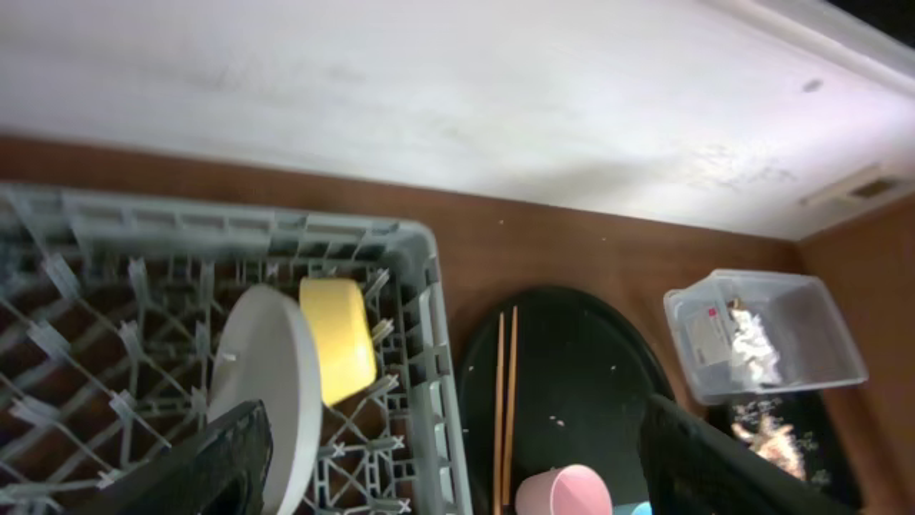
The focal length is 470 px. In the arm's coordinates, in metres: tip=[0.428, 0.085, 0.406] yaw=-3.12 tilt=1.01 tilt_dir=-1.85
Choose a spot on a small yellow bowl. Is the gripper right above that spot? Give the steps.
Small yellow bowl: pixel (332, 302)
Spot straight below the gripper: (292, 474)
Offset right in the image ≈ 0.017 m
Offset up in the image ≈ 0.135 m
Image right, in the arm's axes = (cos(yaw), sin(yaw)) = (cos(-3.12), sin(-3.12)) = (-1.000, -0.022)
Image up, in the arm's axes = (-sin(yaw), cos(yaw)) = (0.022, -1.000)
Move = offset right × image right + offset up × image up = 0.017 × (-1.000, -0.022) + 0.135 × (0.022, -1.000) = (-0.014, -0.135) m
Target = tip + move = (0.428, 0.085) + (-0.014, -0.135) = (0.414, -0.050) m
Distance to move = √((-0.014)² + (-0.135)²) = 0.136 m
Lined up (within 0.02 m)? 0.136 ≥ 0.02, so no
